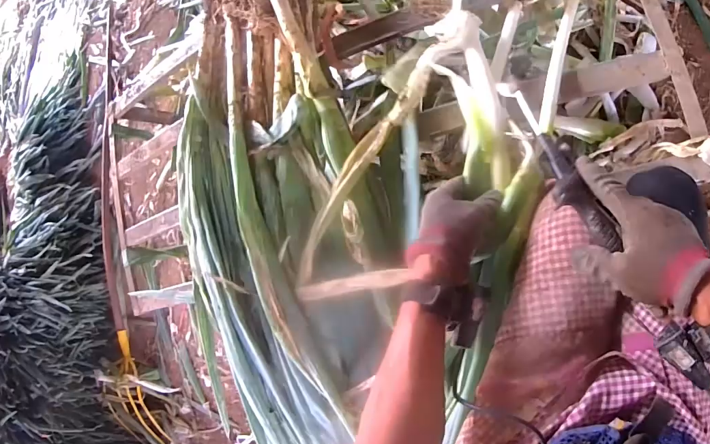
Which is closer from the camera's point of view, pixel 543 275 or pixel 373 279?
pixel 543 275

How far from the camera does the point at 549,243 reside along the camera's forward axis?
0.397 m

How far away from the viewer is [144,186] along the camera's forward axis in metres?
1.229

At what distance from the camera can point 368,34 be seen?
0.602 m

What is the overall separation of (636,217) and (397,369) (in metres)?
0.245

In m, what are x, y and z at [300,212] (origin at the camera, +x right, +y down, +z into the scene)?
(-0.077, -0.013, 0.582)

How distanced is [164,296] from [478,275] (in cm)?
61.8

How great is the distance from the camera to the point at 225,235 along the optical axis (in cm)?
61.1

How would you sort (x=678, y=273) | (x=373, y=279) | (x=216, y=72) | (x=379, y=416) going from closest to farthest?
(x=678, y=273) → (x=379, y=416) → (x=373, y=279) → (x=216, y=72)

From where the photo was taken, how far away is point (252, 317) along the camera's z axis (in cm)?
61.5

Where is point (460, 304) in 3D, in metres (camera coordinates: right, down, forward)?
(0.104, 0.083, 0.403)

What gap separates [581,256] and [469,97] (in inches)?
9.87

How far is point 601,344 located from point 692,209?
0.177 metres

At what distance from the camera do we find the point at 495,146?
47.6cm

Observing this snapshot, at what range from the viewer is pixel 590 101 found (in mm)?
677

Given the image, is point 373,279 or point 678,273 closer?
point 678,273

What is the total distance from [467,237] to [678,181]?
0.242 meters

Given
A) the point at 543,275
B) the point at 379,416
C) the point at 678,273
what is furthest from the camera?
the point at 543,275

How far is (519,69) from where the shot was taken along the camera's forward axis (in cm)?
72.8

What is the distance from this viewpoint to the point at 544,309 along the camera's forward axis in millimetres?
379

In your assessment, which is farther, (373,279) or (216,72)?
(216,72)

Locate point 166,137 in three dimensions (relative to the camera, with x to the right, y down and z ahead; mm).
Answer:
(-404, -175, 808)

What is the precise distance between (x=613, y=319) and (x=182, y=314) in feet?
3.767
